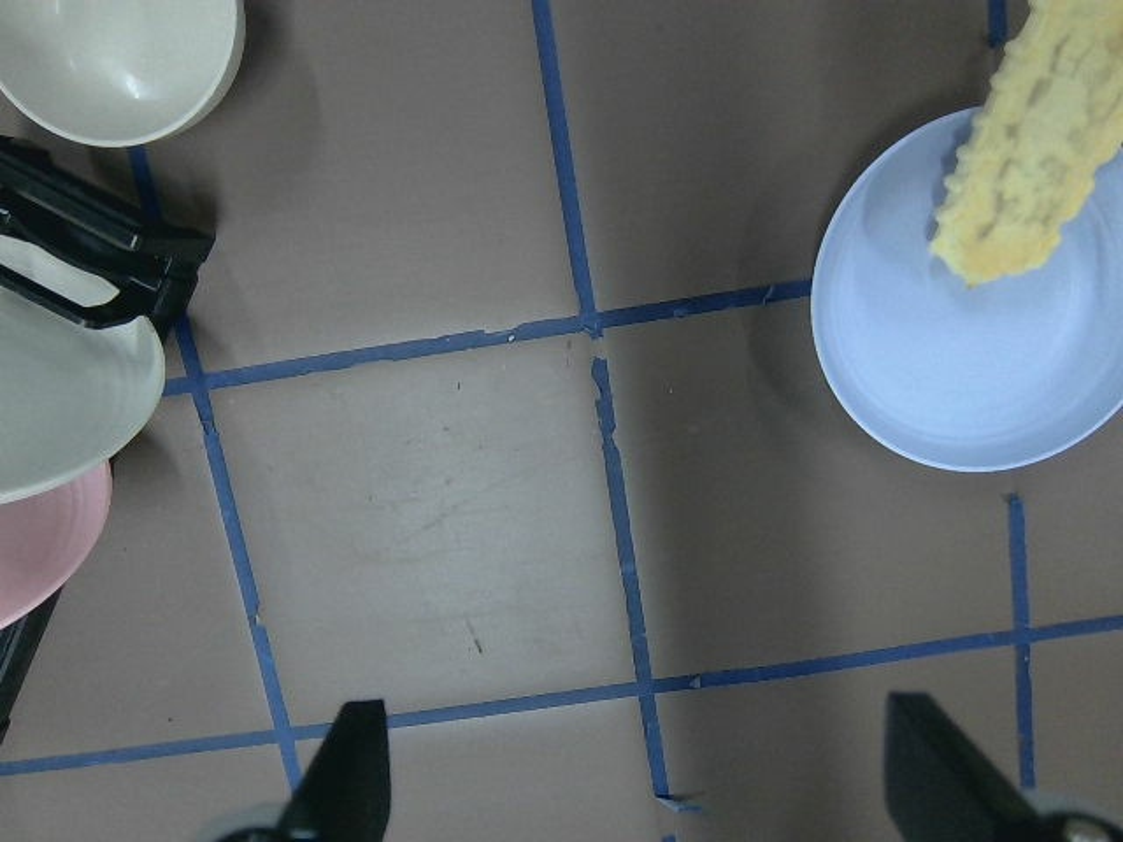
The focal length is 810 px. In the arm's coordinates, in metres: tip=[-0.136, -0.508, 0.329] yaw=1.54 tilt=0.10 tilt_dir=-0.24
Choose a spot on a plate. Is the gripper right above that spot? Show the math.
Plate: at (992, 376)
Where the gripper would land: (599, 406)
Gap right in the picture ≈ 0.230 m
Gap up in the picture ≈ 0.018 m
Picture right, in the arm's axes = (cos(yaw), sin(yaw)) = (cos(1.54), sin(1.54)) = (0.031, 1.000)
Picture up, in the arm's axes = (-sin(yaw), cos(yaw)) = (-1.000, 0.031)
Move = gap right * picture right + gap up * picture up = 0.230 * (0.031, 1.000) + 0.018 * (-1.000, 0.031) = (-0.011, 0.231) m
Goal = tip + move = (-0.136, -0.508) + (-0.011, 0.231) = (-0.147, -0.277) m
Length of the move = sqrt((-0.011)^2 + 0.231^2) = 0.231 m
Lined up (within 0.02 m)? 0.231 >= 0.02, so no
